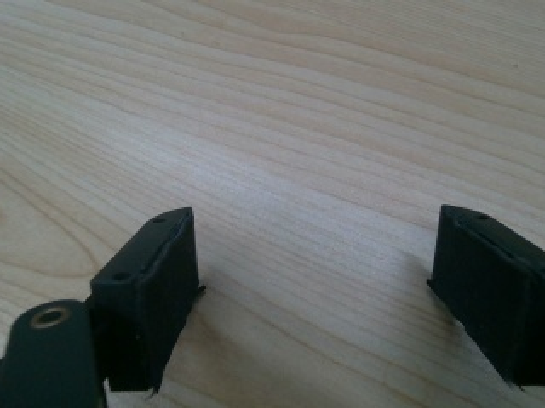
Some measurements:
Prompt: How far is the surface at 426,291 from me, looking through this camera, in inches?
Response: 4.1 inches

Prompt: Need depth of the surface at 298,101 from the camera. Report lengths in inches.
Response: 5.6 inches

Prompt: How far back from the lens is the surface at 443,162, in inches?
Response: 5.0 inches

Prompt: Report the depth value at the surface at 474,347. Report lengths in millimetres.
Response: 96 millimetres

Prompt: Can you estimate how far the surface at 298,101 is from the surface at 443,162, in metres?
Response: 0.058 metres

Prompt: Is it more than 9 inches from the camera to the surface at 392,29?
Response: No

